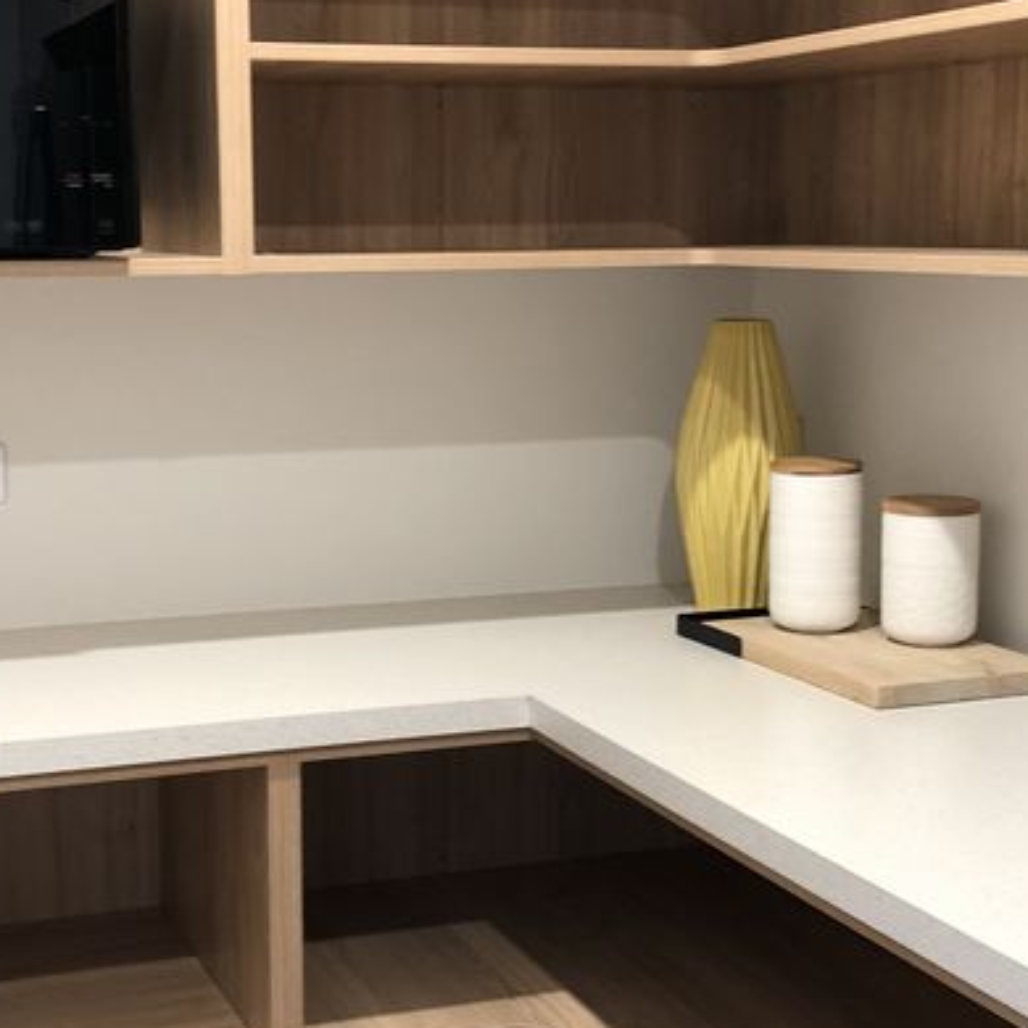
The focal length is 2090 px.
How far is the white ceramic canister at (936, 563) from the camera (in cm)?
244.5
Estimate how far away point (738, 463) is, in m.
2.746
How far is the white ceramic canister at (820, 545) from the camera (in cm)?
253.7
